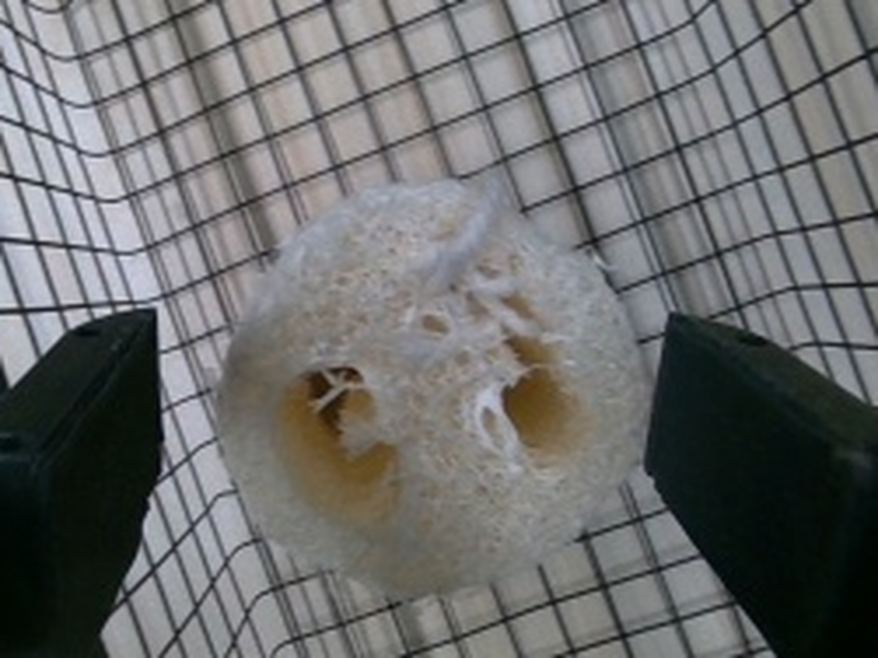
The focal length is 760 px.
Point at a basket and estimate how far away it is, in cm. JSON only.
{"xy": [176, 57], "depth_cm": 19.2}
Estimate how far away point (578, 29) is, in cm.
18.1
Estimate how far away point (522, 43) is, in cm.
18.1
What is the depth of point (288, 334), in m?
0.088
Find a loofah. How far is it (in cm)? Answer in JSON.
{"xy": [432, 390], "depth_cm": 8.8}
